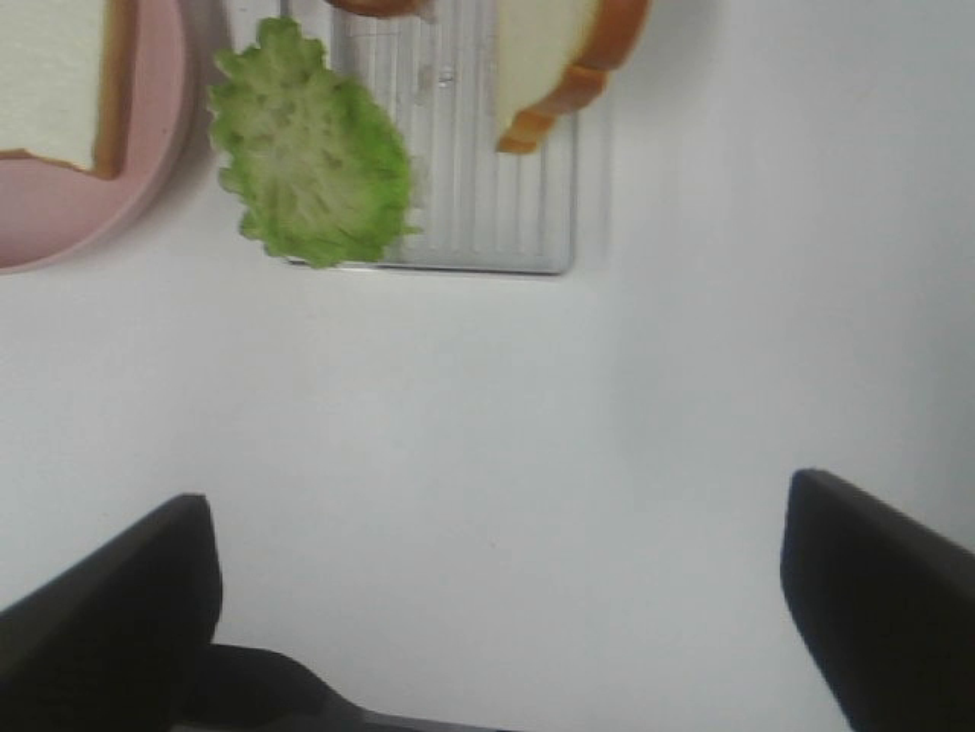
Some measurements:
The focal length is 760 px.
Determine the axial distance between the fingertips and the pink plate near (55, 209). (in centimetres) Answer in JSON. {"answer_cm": 28.6}
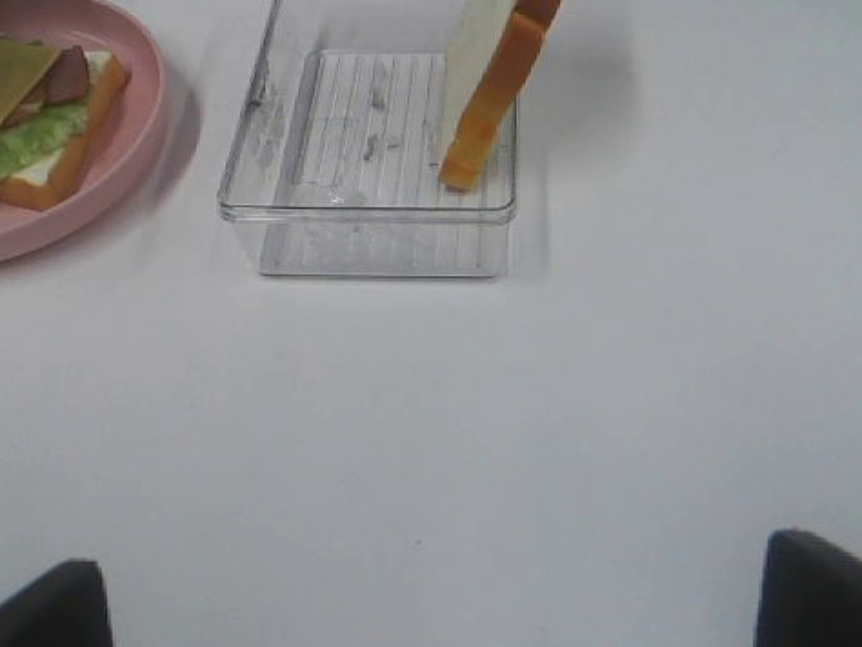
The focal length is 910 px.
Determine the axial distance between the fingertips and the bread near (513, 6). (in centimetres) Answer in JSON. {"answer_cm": 30.1}
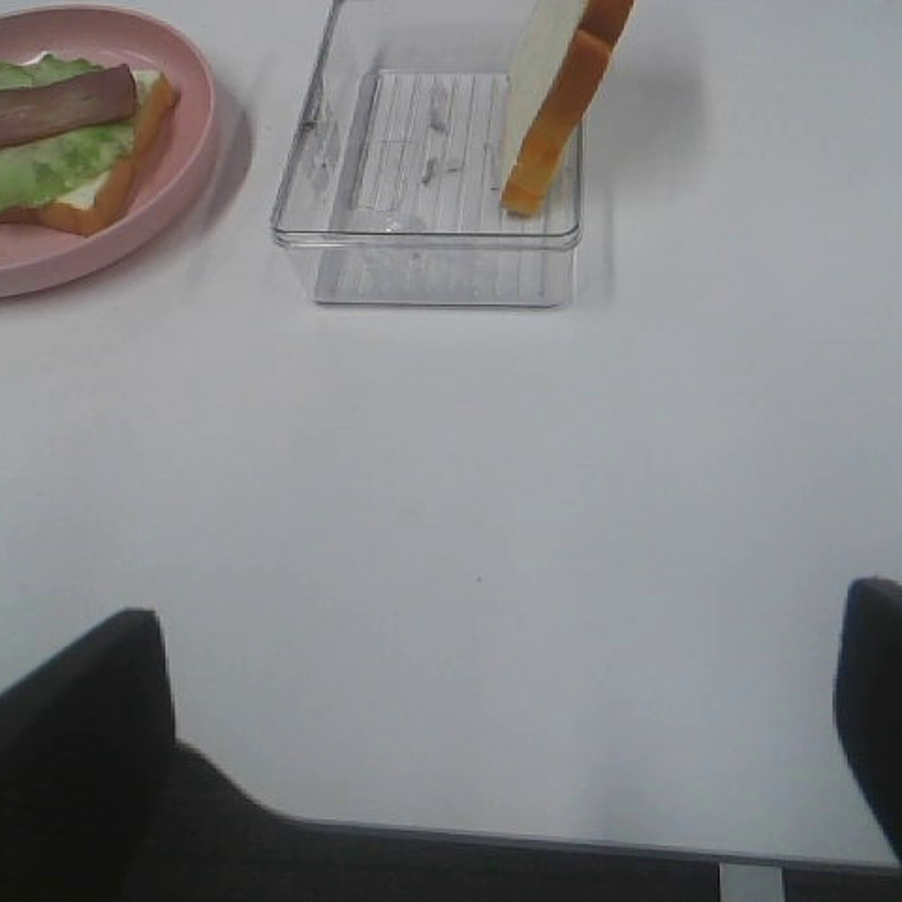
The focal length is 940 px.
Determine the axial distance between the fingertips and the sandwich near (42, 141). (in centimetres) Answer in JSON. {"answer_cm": 37.4}
